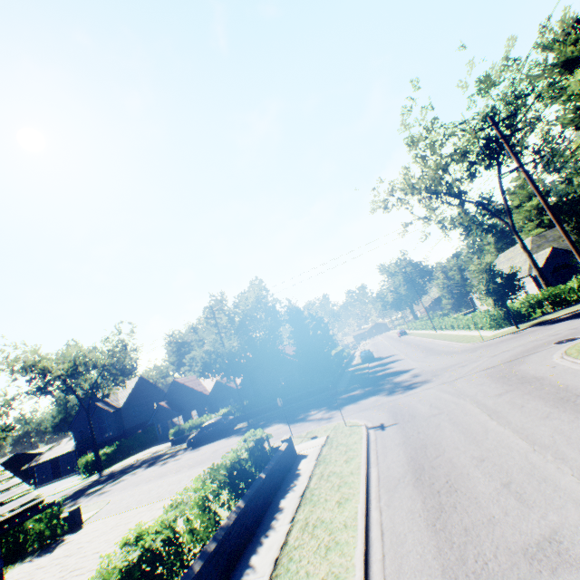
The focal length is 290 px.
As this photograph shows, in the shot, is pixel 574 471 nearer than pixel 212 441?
Yes

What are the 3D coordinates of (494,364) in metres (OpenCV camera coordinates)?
(11.10, 4.06, 15.76)

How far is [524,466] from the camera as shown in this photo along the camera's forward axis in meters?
6.71

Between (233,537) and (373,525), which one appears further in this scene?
(233,537)

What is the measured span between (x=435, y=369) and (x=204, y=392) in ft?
108

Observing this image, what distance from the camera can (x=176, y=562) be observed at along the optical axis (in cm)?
717

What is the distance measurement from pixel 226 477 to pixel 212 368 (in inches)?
898

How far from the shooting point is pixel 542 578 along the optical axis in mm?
4176

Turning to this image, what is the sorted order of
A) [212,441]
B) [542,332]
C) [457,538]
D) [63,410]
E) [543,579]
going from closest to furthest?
[543,579], [457,538], [542,332], [212,441], [63,410]

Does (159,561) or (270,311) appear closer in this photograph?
(159,561)

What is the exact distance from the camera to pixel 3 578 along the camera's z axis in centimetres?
605

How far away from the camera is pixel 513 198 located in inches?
2650

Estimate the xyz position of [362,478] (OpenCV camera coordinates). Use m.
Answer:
(2.22, 5.73, 8.84)

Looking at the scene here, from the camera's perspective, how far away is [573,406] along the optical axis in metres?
8.48

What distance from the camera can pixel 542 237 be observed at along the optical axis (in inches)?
1490

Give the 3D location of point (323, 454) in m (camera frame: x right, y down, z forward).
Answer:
(1.41, 6.83, 12.05)

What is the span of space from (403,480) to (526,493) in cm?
298

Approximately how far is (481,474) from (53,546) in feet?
63.9

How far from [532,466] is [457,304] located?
7724cm

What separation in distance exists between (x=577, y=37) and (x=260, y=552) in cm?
2036

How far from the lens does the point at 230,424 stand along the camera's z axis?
26.5 m

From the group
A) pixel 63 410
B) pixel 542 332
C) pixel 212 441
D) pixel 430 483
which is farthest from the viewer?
pixel 63 410

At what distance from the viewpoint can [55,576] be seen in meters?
10.6
